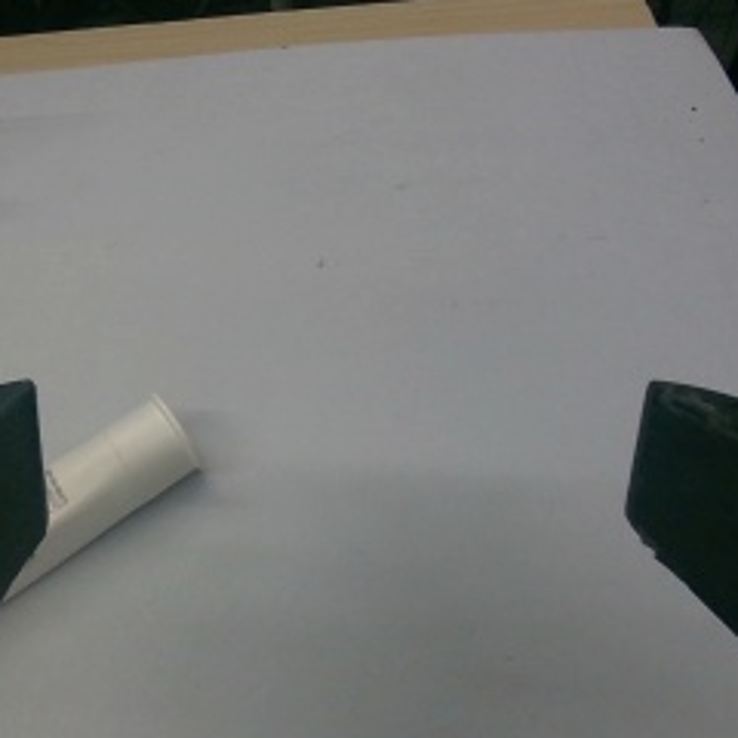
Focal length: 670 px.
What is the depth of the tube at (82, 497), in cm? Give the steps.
Physical span ≈ 2.3 cm
Edge pixels: (56, 459), (105, 530)
Span in pixels = √((105 - 56)² + (530 - 459)²) = 86 px
Depth = focal length · physical span / span in pixels = 670 · 2.3 / 86 = 17.9 cm
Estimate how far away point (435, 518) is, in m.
0.180
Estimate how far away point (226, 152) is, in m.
0.301
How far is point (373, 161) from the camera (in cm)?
27.9
